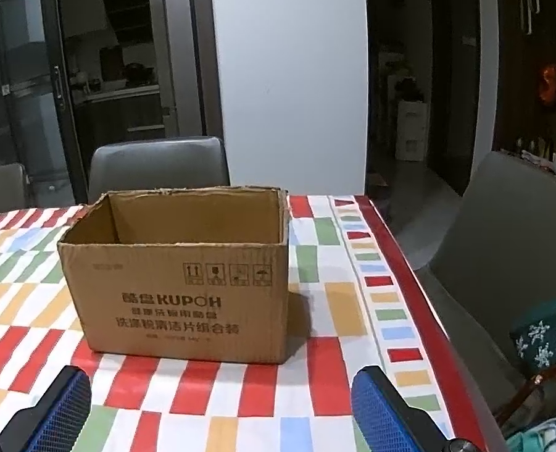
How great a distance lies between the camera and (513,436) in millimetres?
470

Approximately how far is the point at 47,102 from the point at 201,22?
0.86m

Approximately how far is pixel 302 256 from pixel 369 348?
218 mm

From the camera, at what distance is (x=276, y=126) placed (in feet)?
4.95

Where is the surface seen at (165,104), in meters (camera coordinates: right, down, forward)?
(-0.519, -0.588, 1.695)

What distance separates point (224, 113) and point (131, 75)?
8.358 feet

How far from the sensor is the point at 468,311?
30.96 inches

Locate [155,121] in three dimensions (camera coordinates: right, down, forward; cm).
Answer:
(-112.6, -100.6, 338.4)

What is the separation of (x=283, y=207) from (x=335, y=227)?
0.975 ft

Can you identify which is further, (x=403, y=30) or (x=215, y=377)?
(x=403, y=30)

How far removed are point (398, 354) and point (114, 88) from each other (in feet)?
12.57

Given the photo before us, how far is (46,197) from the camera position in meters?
1.77

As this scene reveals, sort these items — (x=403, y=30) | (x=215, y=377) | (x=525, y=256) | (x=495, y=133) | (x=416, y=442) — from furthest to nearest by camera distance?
(x=403, y=30) → (x=495, y=133) → (x=525, y=256) → (x=215, y=377) → (x=416, y=442)

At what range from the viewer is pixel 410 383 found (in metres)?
0.37

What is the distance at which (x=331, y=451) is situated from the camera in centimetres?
29.6

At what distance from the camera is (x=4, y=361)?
36.6 centimetres

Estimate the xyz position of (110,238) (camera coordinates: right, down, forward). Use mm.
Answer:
(-218, 13, 464)

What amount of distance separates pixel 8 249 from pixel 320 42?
4.175ft

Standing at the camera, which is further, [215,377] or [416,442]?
[215,377]

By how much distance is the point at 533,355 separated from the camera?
1.654ft

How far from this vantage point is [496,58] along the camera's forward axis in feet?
6.68

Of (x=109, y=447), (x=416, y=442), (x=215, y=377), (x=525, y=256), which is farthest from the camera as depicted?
(x=525, y=256)

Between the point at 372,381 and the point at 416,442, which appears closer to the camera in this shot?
the point at 416,442
